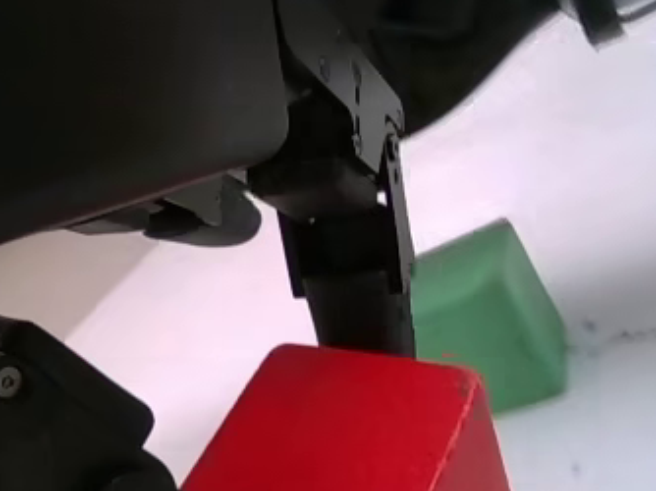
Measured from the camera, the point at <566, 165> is 422 mm away.
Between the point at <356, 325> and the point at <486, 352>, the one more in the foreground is the point at <356, 325>.
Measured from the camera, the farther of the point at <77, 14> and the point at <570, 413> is the point at <570, 413>.
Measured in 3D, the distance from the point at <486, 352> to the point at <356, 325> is 114 mm.
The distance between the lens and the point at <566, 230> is 362 mm.
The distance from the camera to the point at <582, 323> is 295 mm.
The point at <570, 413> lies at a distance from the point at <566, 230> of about 126 mm.
